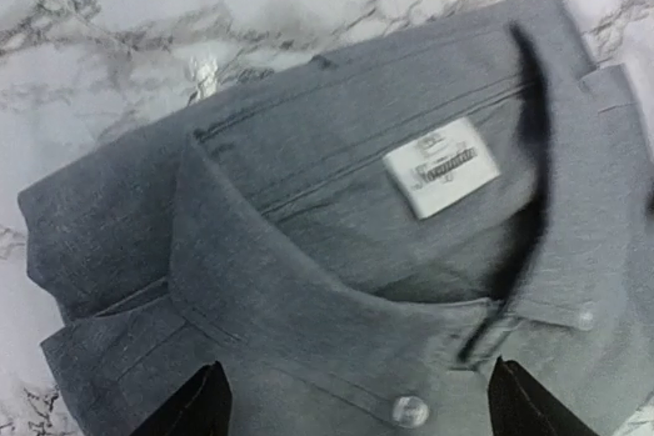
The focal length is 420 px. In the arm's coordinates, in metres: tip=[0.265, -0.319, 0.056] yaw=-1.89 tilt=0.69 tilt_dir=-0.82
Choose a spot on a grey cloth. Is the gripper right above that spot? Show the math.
Grey cloth: at (174, 266)
Where the gripper would land: (327, 361)
Offset right in the image ~ -0.043 m
Offset up in the image ~ 0.029 m
Image right, in the arm's axes = (cos(yaw), sin(yaw)) = (cos(-1.89), sin(-1.89)) = (-0.314, -0.949)
Image up, in the arm's axes = (-sin(yaw), cos(yaw)) = (0.949, -0.314)
Move = offset right * image right + offset up * image up = -0.043 * (-0.314, -0.949) + 0.029 * (0.949, -0.314) = (0.041, 0.032) m
Goal = tip + move = (0.265, -0.319) + (0.041, 0.032) = (0.306, -0.287) m
Length of the move = sqrt(0.041**2 + 0.032**2) = 0.052 m
Lined up (within 0.02 m)? 0.052 >= 0.02, so no
